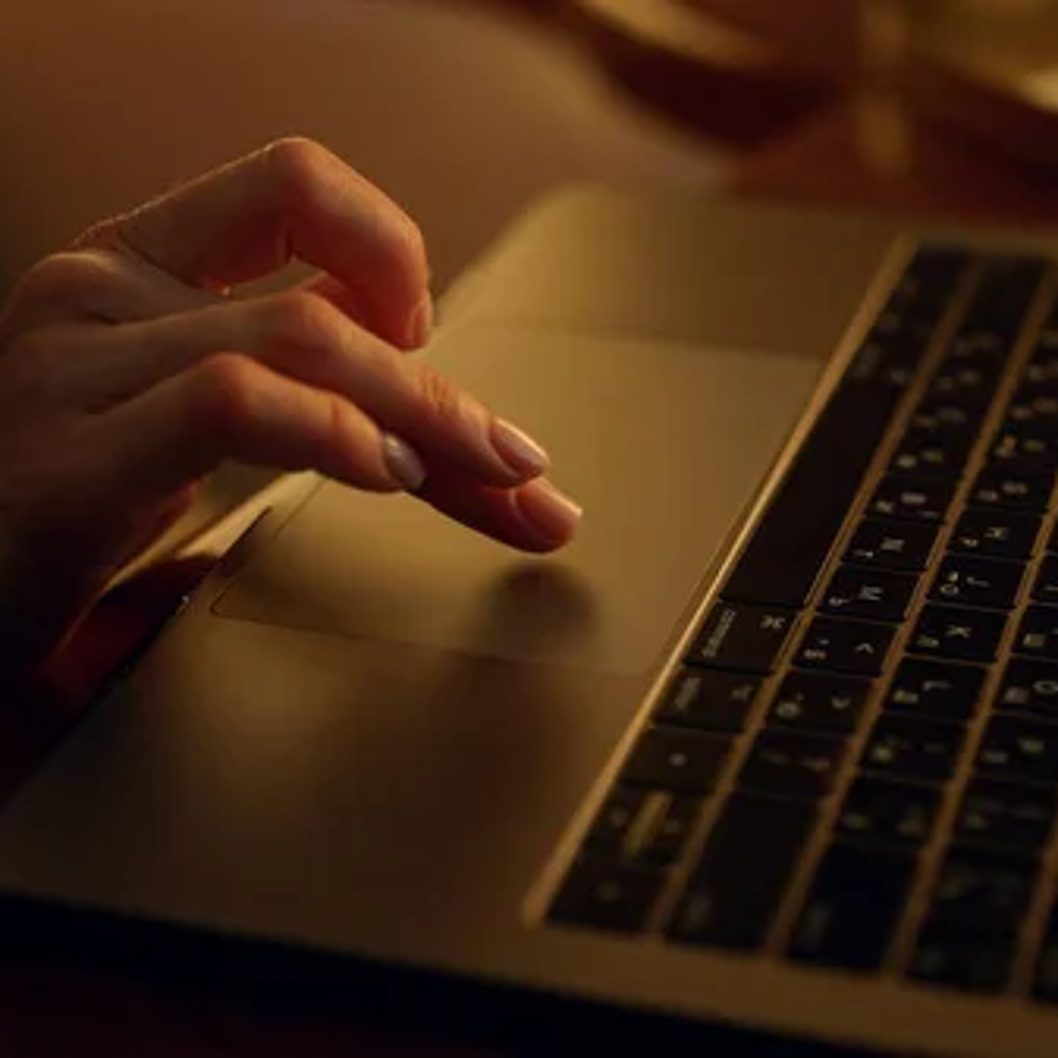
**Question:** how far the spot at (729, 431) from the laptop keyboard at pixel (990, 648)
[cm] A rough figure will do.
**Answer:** 16 centimeters

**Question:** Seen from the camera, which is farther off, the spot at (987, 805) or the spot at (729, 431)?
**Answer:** the spot at (729, 431)

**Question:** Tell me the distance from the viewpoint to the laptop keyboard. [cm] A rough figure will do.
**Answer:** 83 centimeters

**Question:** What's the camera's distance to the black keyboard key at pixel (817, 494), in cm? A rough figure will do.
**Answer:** 91 centimeters

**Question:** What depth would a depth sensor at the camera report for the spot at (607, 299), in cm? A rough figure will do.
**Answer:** 104 centimeters

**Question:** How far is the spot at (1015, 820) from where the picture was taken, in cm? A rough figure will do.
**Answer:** 76 centimeters

